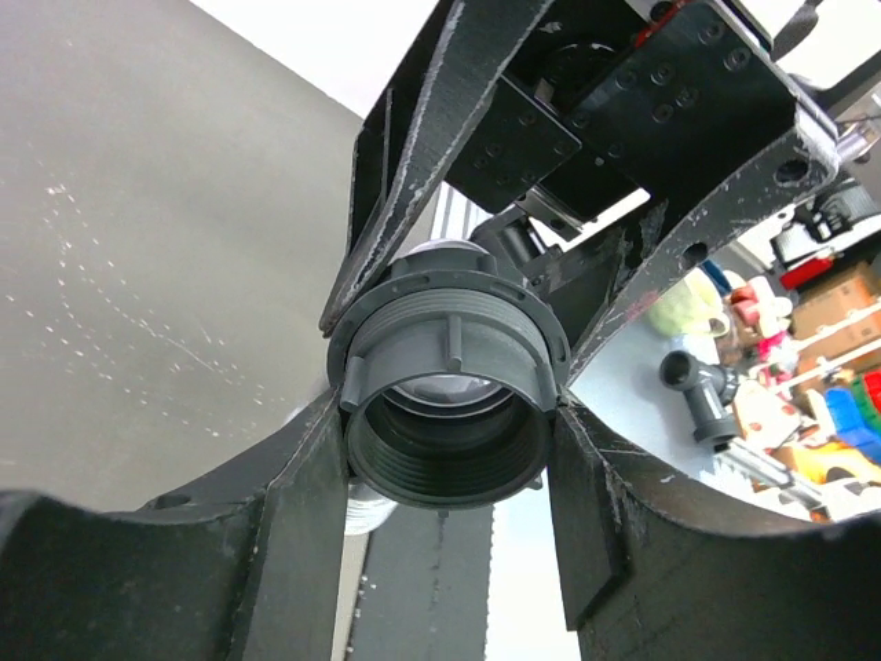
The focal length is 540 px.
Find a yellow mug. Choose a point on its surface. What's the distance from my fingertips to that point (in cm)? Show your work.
Where the fingertips would meet: pixel (450, 400), depth ≈ 14.9 cm
Yellow mug: pixel (690, 309), depth ≈ 80.9 cm
Forward = object depth − fingertip depth = 80.9 − 14.9 = 66.0 cm
Right of the fingertips ≈ 36.6 cm
Down from the fingertips ≈ -5.3 cm
Distance = √(forward² + right² + down²) = √(66.0² + 36.6² + (-5.3)²) = 75.7 cm
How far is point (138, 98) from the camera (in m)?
0.488
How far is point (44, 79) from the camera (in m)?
0.441
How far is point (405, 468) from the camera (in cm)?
14.5
